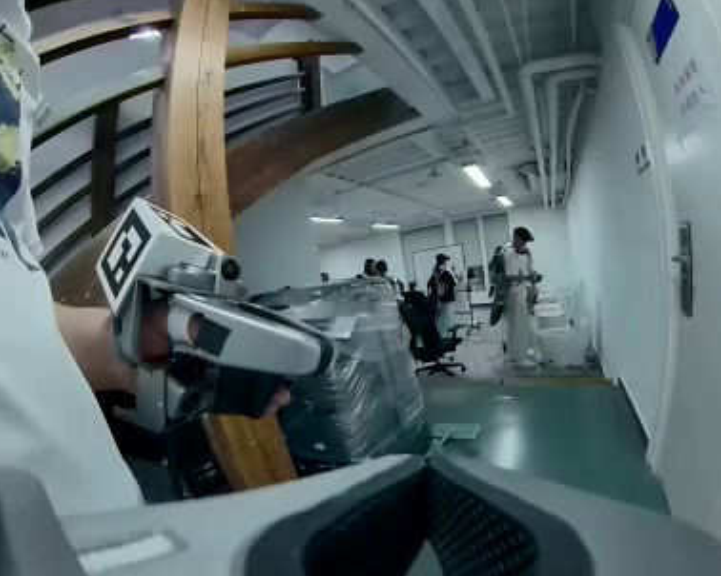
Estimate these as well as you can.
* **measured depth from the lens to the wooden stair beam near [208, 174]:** 63.1 centimetres
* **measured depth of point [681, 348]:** 63.6 centimetres
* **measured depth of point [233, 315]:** 17.0 centimetres
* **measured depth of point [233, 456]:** 59.4 centimetres
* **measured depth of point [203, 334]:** 17.5 centimetres
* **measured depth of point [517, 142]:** 283.7 centimetres
